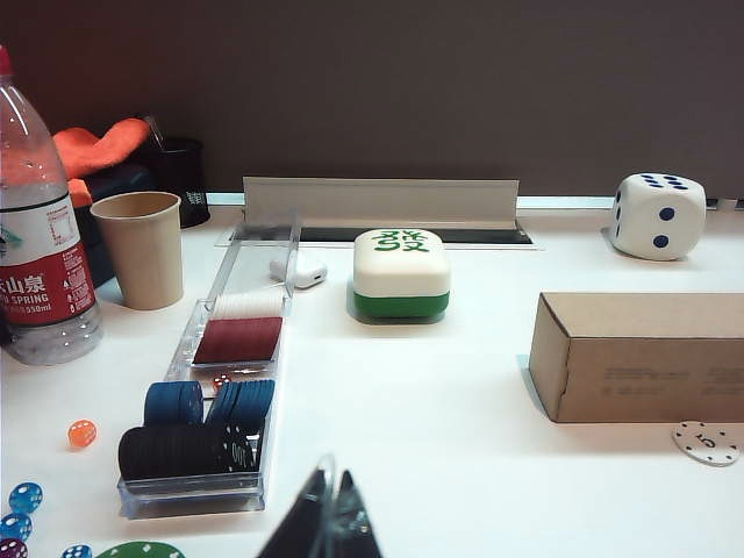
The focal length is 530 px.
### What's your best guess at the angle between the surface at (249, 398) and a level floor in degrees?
6

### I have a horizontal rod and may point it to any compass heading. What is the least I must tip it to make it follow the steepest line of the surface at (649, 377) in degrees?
88

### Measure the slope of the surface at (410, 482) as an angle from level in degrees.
0

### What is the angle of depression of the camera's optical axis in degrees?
26

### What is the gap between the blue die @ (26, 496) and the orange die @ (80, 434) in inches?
1.4

